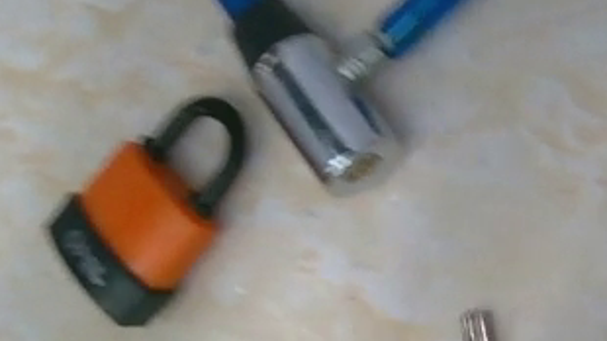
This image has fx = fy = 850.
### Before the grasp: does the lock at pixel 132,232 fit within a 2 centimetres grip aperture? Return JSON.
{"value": false}

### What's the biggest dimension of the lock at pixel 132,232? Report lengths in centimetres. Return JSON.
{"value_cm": 7.0}

